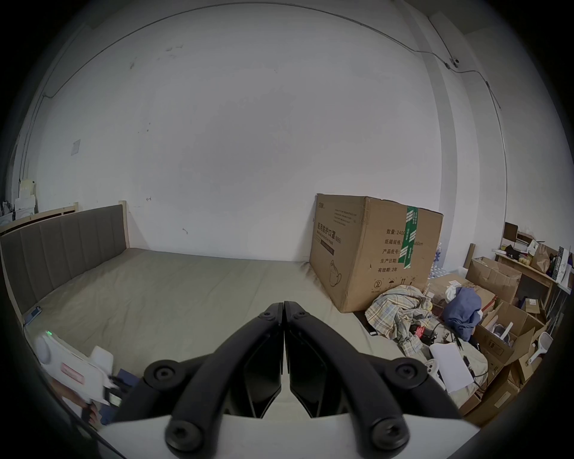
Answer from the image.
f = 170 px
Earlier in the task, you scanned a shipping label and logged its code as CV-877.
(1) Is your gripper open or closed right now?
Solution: My gripper is closed, with its two black fingers meeting at the tips.
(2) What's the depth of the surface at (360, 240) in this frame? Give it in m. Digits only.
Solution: 0.599
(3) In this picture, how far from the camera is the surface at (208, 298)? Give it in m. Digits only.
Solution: 0.661
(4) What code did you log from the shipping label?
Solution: The code I logged from the shipping label was CV-877.
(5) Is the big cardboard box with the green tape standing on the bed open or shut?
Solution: The big cardboard box is shut.
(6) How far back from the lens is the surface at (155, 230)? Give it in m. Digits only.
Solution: 1.053
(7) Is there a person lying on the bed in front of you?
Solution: No, nobody is lying on the bed.
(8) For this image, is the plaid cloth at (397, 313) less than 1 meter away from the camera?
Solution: Yes
